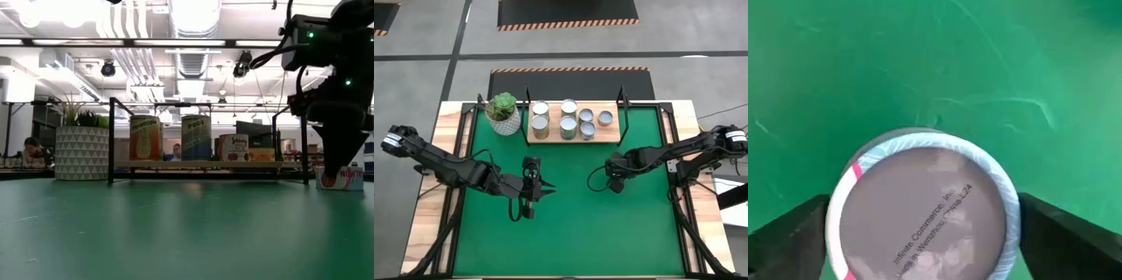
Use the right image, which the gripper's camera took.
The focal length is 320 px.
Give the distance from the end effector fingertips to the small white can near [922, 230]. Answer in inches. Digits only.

0.5

